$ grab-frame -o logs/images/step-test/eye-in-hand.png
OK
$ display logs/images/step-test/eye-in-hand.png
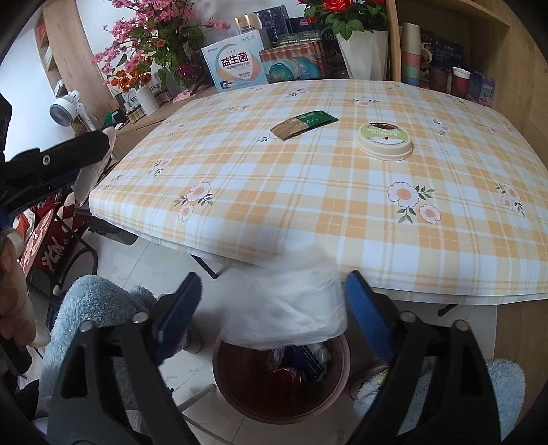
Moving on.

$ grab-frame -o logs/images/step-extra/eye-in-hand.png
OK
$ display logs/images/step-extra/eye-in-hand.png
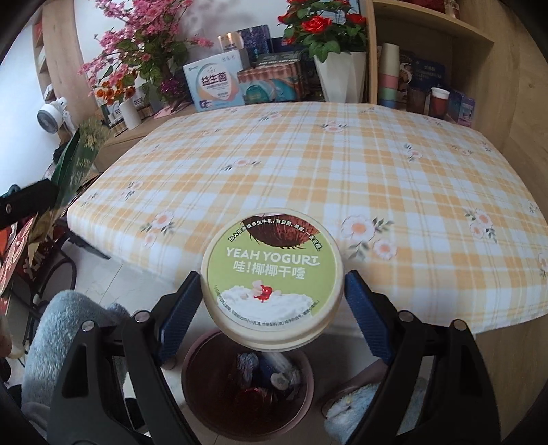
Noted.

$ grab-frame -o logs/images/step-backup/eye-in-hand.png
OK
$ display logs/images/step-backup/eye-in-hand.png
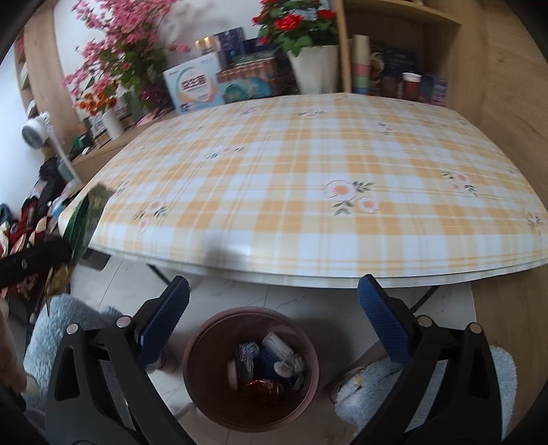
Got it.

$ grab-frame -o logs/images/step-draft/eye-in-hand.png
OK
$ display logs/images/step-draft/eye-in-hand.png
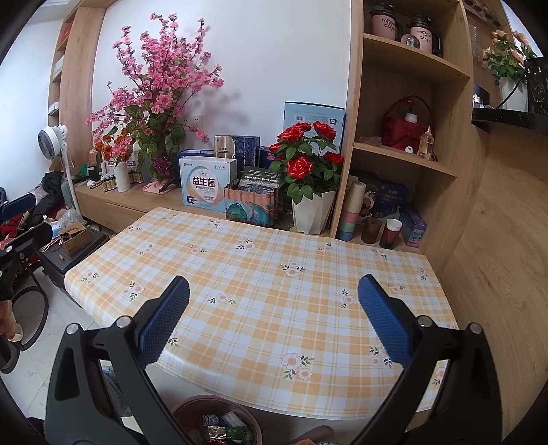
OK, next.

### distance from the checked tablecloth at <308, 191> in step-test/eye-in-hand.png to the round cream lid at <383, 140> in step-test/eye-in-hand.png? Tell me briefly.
About 5.2 inches.

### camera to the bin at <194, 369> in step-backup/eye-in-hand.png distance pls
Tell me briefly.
Roughly 12.7 inches from the viewpoint.

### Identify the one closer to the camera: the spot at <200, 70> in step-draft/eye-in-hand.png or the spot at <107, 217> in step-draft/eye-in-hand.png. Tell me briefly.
Closer: the spot at <200, 70> in step-draft/eye-in-hand.png

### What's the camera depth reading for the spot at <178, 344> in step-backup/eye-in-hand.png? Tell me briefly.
About 22.8 inches from the camera.

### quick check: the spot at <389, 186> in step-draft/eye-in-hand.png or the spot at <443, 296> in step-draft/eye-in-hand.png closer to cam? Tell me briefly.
The spot at <443, 296> in step-draft/eye-in-hand.png.

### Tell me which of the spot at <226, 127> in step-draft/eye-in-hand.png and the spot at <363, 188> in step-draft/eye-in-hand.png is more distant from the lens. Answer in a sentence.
My answer is the spot at <226, 127> in step-draft/eye-in-hand.png.

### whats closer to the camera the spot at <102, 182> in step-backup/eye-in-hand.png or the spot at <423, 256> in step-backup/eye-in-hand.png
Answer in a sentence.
The spot at <423, 256> in step-backup/eye-in-hand.png is the nearer one.

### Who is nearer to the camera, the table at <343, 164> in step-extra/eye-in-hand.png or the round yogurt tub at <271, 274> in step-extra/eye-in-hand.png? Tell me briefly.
Should be the round yogurt tub.

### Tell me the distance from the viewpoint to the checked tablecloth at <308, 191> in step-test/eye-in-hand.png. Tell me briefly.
9.3 inches.

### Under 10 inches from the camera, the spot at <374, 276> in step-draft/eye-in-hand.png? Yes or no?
no

